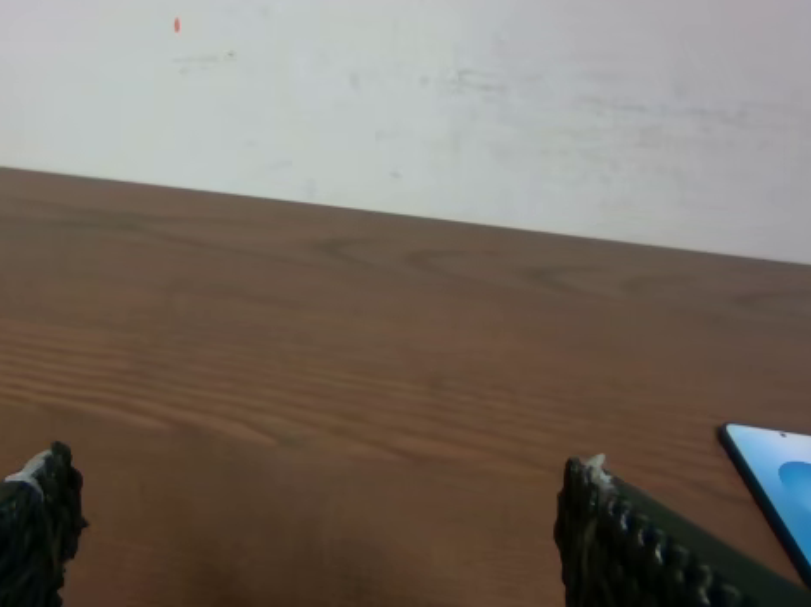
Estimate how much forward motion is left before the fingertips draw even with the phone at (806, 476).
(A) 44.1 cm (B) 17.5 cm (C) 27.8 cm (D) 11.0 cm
B

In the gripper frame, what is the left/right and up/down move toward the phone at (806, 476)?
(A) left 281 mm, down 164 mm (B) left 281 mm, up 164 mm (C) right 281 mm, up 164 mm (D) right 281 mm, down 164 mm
D

